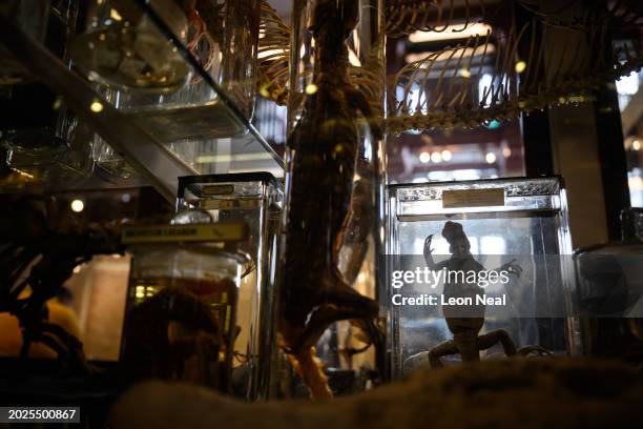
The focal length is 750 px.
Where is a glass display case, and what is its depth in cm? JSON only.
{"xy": [257, 276], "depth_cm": 102.4}
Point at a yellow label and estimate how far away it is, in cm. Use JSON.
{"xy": [185, 232], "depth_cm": 77.8}
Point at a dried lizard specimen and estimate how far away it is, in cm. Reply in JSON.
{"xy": [468, 314], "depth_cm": 98.6}
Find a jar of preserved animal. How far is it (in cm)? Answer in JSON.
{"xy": [182, 303], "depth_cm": 78.0}
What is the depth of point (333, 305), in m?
0.81
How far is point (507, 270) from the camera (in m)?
1.01
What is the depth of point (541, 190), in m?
1.07
